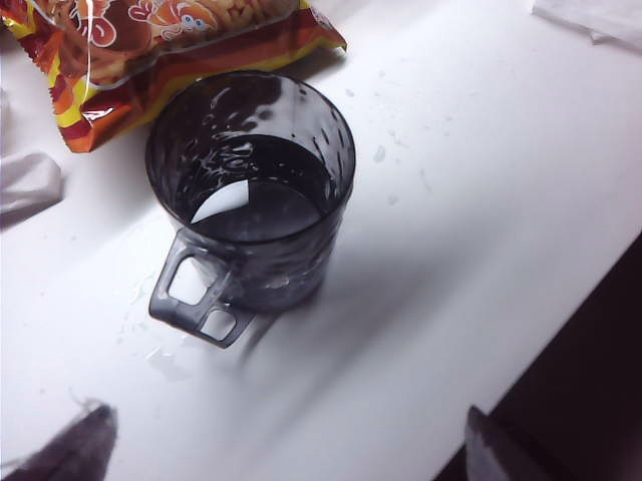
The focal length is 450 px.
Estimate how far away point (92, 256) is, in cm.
24.3
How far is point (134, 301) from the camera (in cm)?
23.6
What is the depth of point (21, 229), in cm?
24.6
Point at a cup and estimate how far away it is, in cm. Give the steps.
Position in the image: (251, 150)
Endpoints: (250, 71), (250, 319)
Apparent size = 319 − 71 = 248 px
True size ≈ 11.9 cm
Distance = focal length × true size ÷ apparent size = 450 × 11.9 ÷ 248 = 21.6 cm
